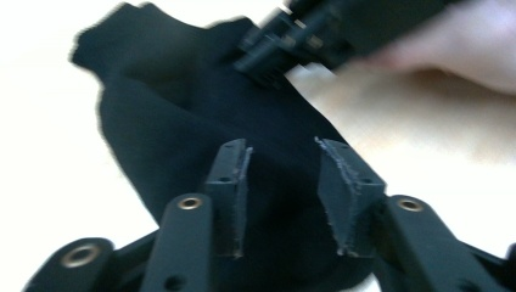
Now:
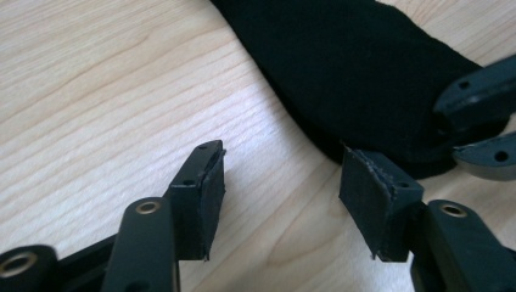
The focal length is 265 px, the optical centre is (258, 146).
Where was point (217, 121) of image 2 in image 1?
hidden
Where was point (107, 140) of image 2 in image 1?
hidden
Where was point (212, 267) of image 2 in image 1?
out of view
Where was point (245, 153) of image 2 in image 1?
hidden
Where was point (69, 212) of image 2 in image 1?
out of view
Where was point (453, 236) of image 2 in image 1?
on the gripper
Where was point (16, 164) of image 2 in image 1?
out of view
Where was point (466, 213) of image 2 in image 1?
on the gripper
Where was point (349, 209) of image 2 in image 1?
on the gripper
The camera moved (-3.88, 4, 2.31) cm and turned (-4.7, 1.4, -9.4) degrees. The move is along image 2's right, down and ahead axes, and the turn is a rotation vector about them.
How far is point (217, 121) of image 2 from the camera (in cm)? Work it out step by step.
Same point in image 1: hidden, so can't triangulate
Depth ≈ 12.2 cm
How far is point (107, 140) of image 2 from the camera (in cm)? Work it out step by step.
Same point in image 1: hidden, so can't triangulate
Depth ≈ 11.7 cm
